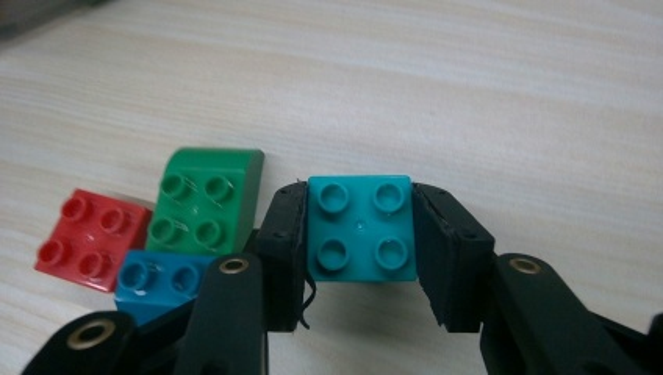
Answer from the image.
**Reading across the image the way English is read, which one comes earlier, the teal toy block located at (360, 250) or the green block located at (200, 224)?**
the green block

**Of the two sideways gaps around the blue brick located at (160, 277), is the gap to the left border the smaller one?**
yes

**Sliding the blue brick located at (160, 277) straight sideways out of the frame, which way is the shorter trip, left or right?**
left

